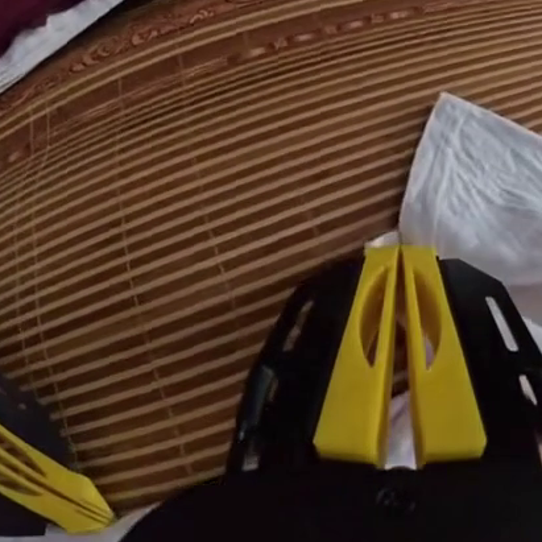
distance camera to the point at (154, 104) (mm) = 321
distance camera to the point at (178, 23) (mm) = 360
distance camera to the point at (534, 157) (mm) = 214
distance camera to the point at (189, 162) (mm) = 289
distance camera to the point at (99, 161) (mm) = 314
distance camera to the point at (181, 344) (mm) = 247
